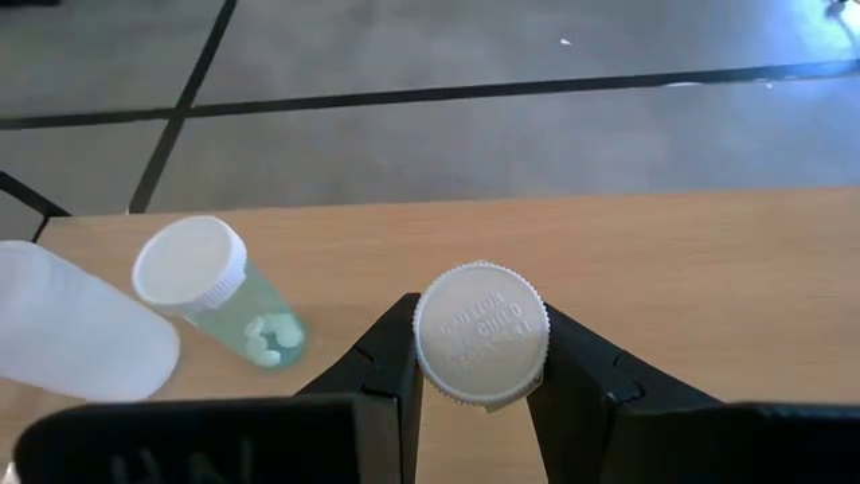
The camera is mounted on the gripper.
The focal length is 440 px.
Q: Work out how far the white-capped medicine bottle @ (480, 334) is from the camera's viewpoint.
A: About 84 millimetres.
Q: So which is further, the ribbed white cap @ (427, 352) or the shelf @ (645, 256)?
A: The shelf.
Q: How wide does the hand have to open to take the white-capped medicine bottle @ (480, 334)?
A: About 26 millimetres.
Q: Tell me the distance between the camera and the whitish bottle @ (67, 338).
A: About 122 millimetres.
